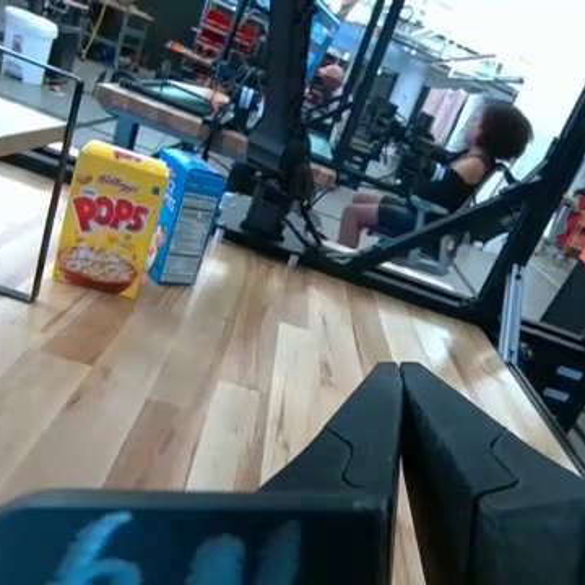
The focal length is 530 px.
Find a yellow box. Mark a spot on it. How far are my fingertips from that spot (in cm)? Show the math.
Where the fingertips would meet: at (405, 388), depth ≈ 11.0 cm
Yellow box: at (119, 179), depth ≈ 44.2 cm
Forward = object depth − fingertip depth = 44.2 − 11.0 = 33.2 cm
Right of the fingertips ≈ -21.0 cm
Down from the fingertips ≈ -11.8 cm
Straight-line distance = √(forward² + right² + down²) = √(33.2² + (-21.0)² + (-11.8)²) = 41.0 cm
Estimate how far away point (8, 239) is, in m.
0.50
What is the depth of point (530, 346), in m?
0.84
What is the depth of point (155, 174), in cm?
44.9
